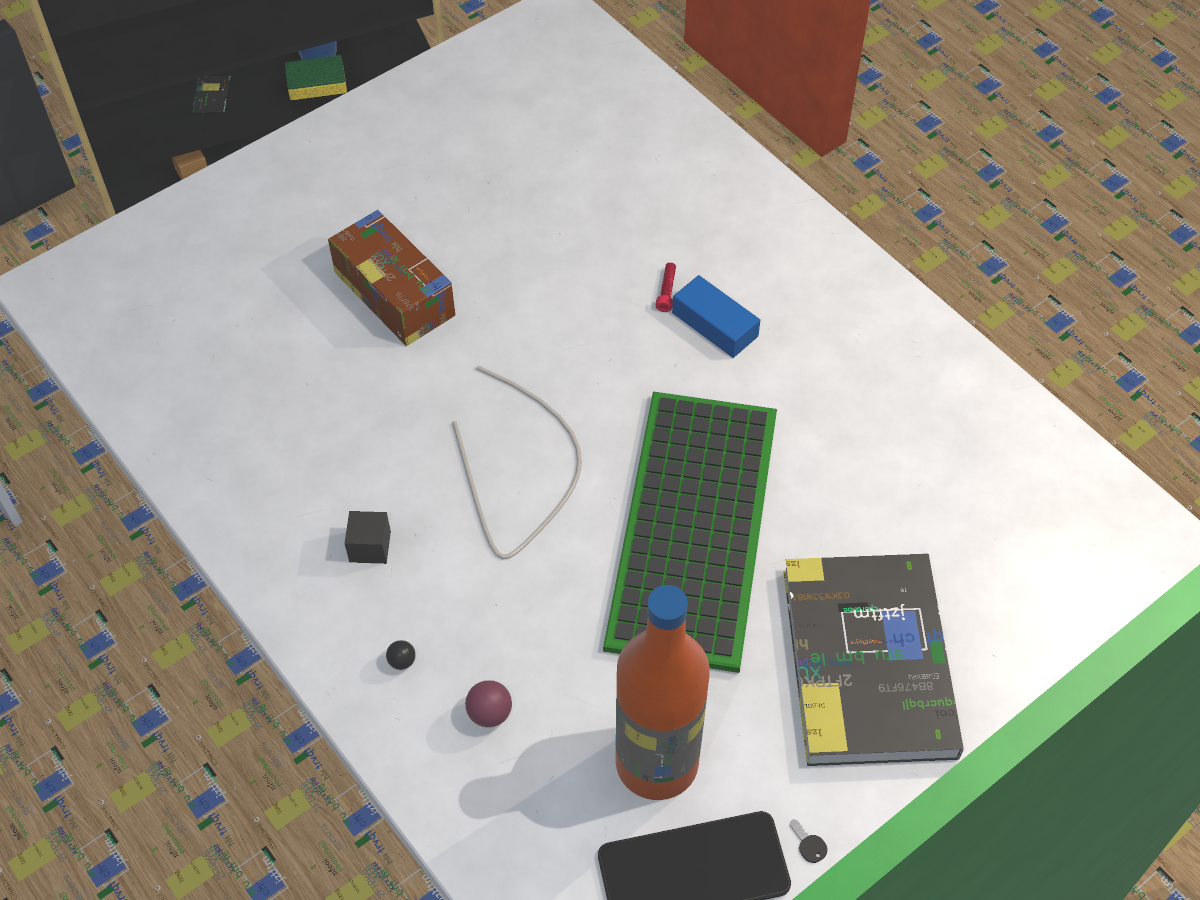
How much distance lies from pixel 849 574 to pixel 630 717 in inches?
12.76

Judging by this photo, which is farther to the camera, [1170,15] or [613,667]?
[1170,15]

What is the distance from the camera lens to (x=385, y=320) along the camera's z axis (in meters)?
1.763

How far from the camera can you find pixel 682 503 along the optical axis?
162.5 centimetres

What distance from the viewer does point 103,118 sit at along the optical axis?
8.922 ft

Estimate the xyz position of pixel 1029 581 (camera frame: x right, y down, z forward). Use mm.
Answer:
(418, 128, 1595)

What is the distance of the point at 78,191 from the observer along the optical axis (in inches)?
119.85

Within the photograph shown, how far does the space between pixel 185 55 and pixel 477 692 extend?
1.493 m

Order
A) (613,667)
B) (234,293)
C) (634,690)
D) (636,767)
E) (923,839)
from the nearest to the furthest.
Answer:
(923,839)
(634,690)
(636,767)
(613,667)
(234,293)

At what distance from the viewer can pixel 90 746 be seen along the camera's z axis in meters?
2.428

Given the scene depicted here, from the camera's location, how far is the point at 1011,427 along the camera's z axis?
1.696 m

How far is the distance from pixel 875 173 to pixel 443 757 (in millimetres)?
1880

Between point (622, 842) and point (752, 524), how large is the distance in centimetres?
34.8

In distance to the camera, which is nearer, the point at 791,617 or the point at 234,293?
the point at 791,617

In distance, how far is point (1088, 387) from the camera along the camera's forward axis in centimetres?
278.9

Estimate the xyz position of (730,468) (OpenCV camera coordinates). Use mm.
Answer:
(132, 19, 1652)

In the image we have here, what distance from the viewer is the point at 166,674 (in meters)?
2.493
